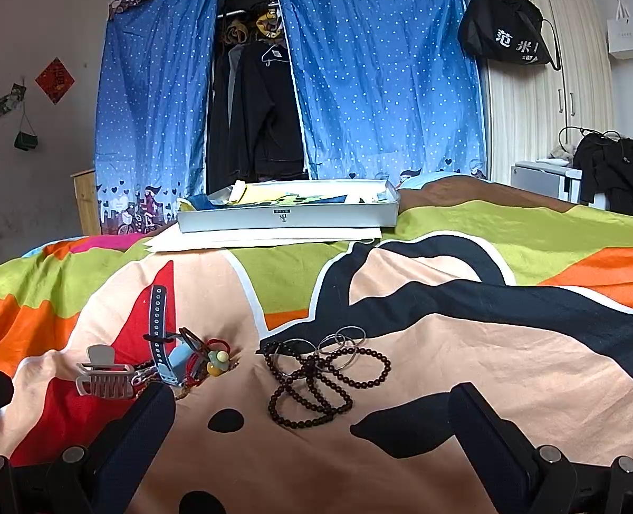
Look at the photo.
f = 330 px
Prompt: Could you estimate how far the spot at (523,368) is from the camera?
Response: The spot at (523,368) lies at roughly 22 centimetres from the camera.

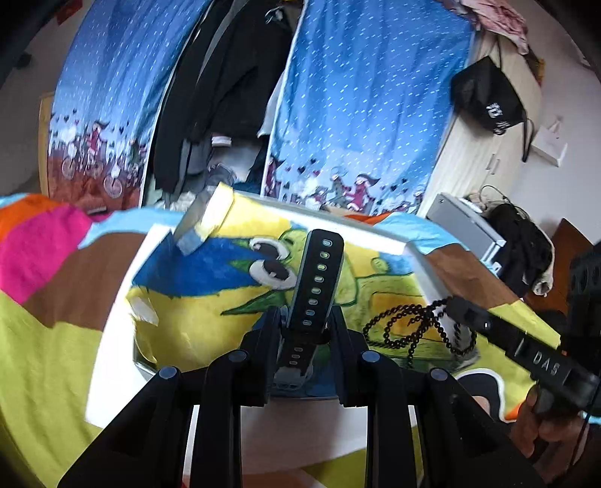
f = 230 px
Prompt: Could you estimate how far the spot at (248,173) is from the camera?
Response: The spot at (248,173) lies at roughly 112 centimetres from the camera.

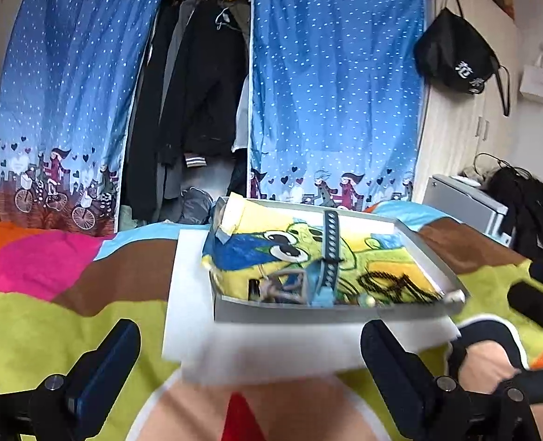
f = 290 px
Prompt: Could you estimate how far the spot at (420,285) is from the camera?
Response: The spot at (420,285) lies at roughly 39 centimetres from the camera.

